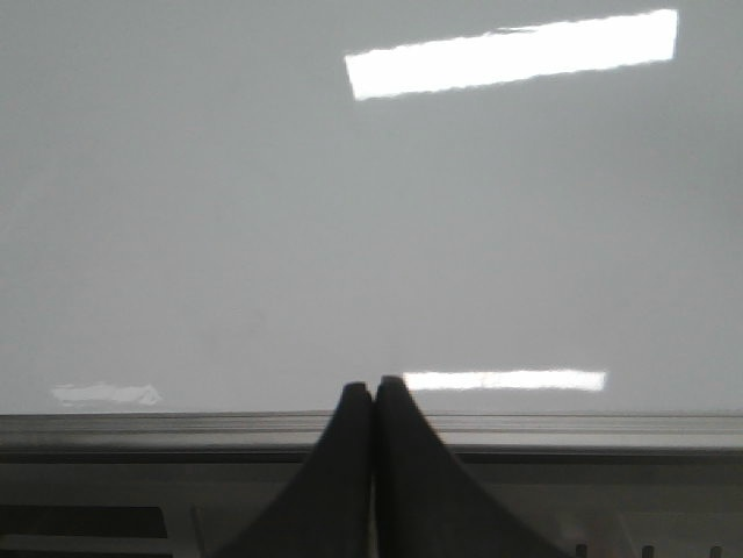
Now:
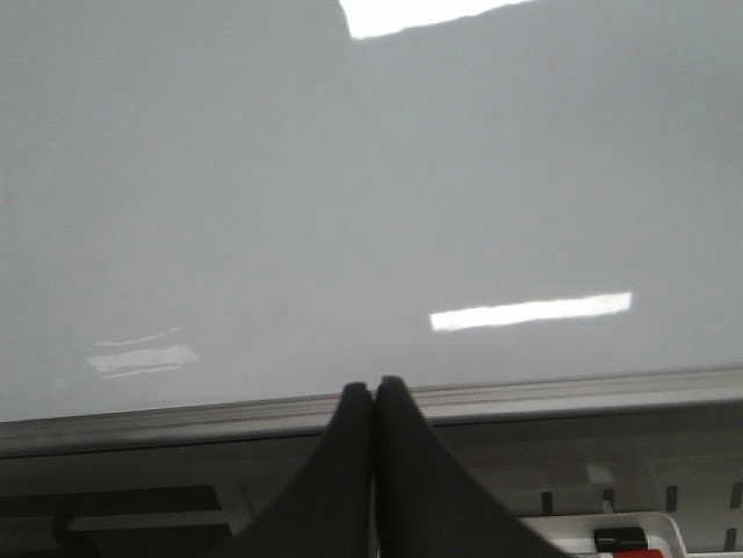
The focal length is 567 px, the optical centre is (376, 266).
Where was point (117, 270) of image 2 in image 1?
[91, 265]
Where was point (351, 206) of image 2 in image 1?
[339, 220]
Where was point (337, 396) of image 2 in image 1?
[305, 415]
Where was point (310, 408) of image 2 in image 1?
[274, 425]
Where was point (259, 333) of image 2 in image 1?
[230, 341]
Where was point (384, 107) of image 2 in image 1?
[382, 126]
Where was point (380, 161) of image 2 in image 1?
[373, 178]
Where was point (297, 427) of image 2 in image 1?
[259, 444]
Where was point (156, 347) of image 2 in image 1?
[120, 347]
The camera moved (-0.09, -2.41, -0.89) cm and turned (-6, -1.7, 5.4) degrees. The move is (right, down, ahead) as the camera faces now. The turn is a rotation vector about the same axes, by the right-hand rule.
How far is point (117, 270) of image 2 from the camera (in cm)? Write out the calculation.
Same point in image 1: (91, 265)
Lens distortion: small
With the camera's turn undone = (91, 265) rotated by (6, 1.7, -5.4) degrees = (109, 232)
Disparity in y = 232 - 270 = -38 px
Pixels from centre = 232 - 266 = -34 px
Depth = (focal length * move down - pixels from centre * move ahead) / disparity = (567 * (-2.41) - (-34) * (-0.89)) / (-38) = (-1366.47 - 30.26) / (-38) = -1396.73 / (-38) = 36.8 cm
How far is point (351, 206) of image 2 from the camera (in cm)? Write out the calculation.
Same point in image 1: (339, 220)
Lens distortion: small
With the camera's turn undone = (339, 220) rotated by (6, 1.7, -5.4) degrees = (348, 163)
Disparity in y = 163 - 206 = -43 px
Pixels from centre = 163 - 266 = -103 px
Depth = (focal length * move down - pixels from centre * move ahead) / disparity = (567 * (-2.41) - (-103) * (-0.89)) / (-43) = (-1366.47 - 91.67) / (-43) = -1458.14 / (-43) = 33.9 cm
